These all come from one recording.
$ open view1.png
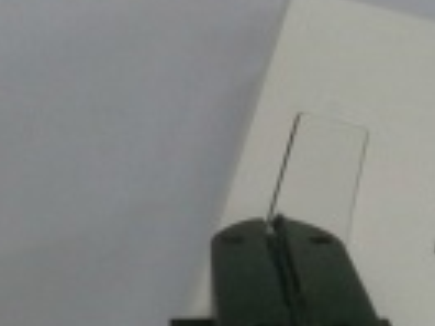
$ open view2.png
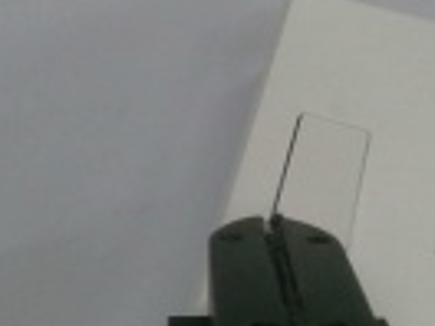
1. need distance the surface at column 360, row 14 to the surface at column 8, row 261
Straight line: 9.1 centimeters.
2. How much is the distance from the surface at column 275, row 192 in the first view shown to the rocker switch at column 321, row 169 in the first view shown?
It comes to 1.0 centimeters.
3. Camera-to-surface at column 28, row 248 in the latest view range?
Approximately 14.7 centimeters.
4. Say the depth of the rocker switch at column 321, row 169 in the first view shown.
13.3 centimeters or so.
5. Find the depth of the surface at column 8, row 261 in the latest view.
Looks like 14.4 centimeters.
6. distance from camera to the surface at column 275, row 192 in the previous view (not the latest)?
Estimated at 13.1 centimeters.
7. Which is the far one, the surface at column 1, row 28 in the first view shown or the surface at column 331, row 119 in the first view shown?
I'd go with the surface at column 1, row 28 in the first view shown.
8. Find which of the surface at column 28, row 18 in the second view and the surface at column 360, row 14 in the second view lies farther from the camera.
The more distant is the surface at column 28, row 18 in the second view.
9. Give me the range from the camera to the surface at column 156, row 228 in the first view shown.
Close to 15.2 centimeters.
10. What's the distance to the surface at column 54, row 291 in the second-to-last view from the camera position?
The surface at column 54, row 291 in the second-to-last view sits about 14.2 centimeters away.
